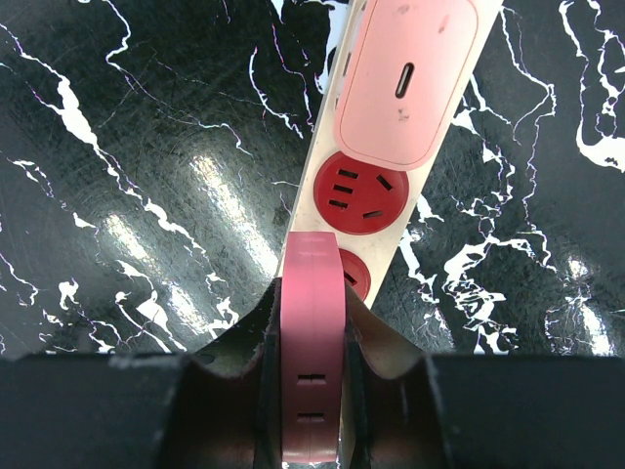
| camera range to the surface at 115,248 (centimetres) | 19.9 |
